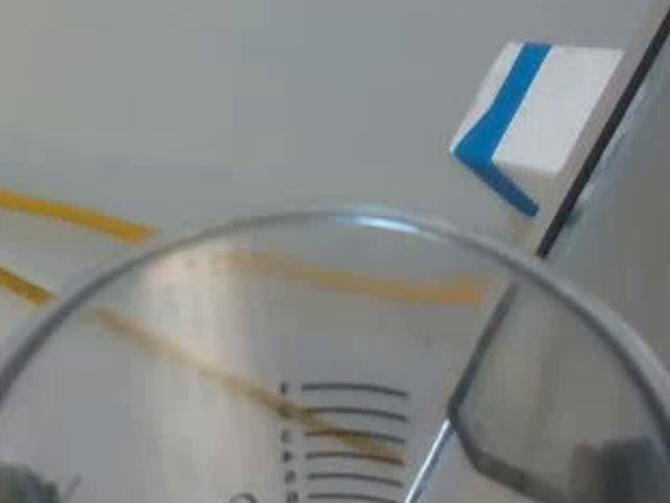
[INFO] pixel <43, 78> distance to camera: 86.5 cm
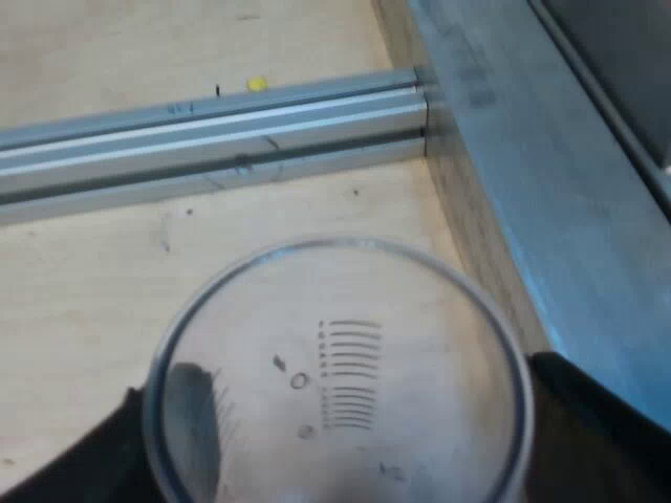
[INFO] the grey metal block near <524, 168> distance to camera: 21.2 cm
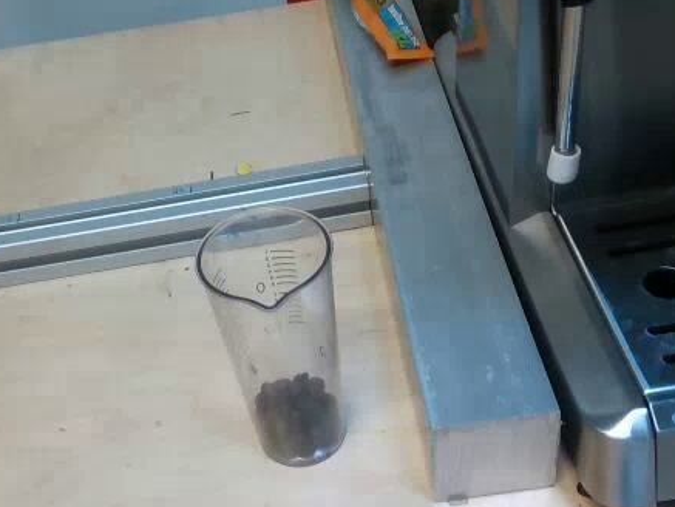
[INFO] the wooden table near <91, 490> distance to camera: 41.6 cm
